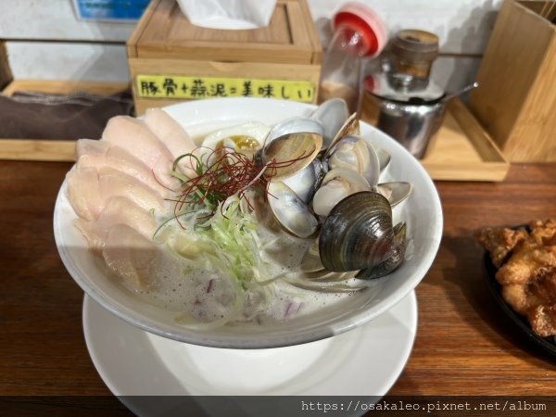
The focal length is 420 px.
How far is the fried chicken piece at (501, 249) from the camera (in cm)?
29.8
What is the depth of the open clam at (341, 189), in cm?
24.1
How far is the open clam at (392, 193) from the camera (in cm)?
25.3
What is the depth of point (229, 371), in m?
0.24
